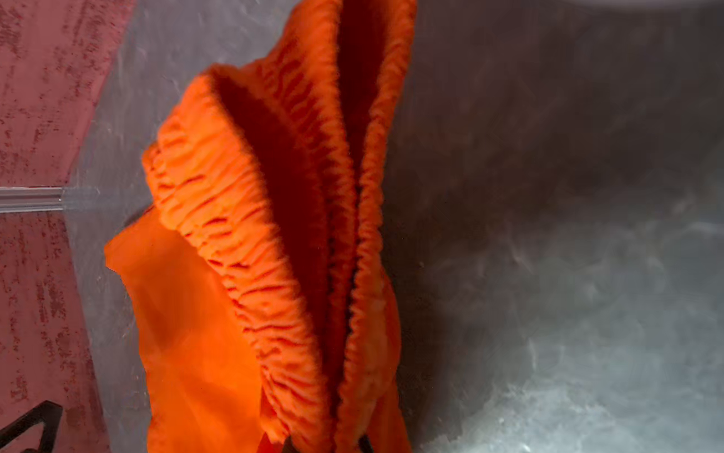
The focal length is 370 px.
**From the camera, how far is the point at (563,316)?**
6.5 inches.

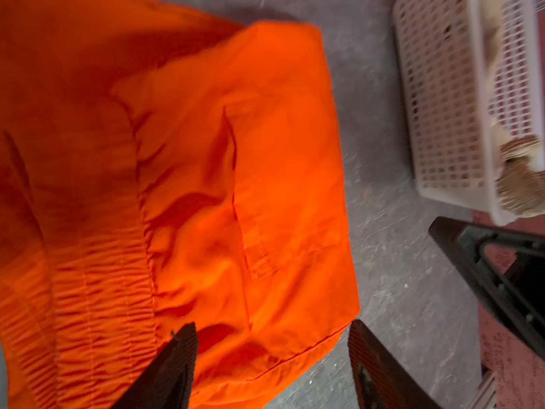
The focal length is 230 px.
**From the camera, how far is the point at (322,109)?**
8.6 inches.

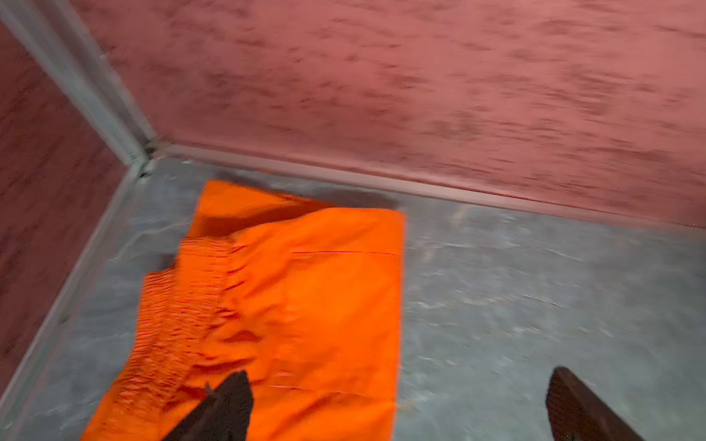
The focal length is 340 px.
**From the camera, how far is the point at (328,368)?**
14.9 inches.

